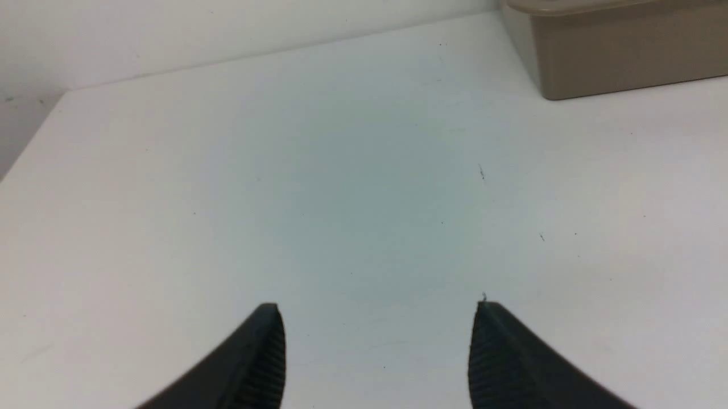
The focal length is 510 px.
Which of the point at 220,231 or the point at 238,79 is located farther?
the point at 238,79

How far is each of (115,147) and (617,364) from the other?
43.0 cm

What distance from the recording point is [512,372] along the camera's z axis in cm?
9.1

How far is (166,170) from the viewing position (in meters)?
0.426

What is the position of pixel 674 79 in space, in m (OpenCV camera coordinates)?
(0.226, -0.096, 0.379)

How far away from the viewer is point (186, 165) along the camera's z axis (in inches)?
16.81

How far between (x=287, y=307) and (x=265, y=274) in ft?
0.104

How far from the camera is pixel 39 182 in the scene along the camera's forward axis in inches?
17.44

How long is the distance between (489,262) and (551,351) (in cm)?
21.2

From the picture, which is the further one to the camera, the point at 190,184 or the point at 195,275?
the point at 190,184

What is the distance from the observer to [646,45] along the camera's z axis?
347 mm

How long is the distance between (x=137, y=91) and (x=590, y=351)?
1.619 feet

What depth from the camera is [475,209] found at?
335mm

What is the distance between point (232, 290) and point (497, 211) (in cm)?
17.5

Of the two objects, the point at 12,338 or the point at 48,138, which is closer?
the point at 12,338

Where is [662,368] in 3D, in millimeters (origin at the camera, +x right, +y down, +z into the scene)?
(138, 74, 240)

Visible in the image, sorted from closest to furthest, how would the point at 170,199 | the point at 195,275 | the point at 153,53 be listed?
the point at 195,275, the point at 170,199, the point at 153,53

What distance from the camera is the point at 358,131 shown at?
1.389 ft

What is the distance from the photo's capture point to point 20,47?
0.530 metres

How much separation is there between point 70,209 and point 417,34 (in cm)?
36.2

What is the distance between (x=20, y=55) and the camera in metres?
0.536

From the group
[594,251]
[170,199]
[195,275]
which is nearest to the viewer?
[594,251]

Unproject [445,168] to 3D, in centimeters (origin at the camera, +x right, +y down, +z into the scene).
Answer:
(5.7, -3.1, 37.1)
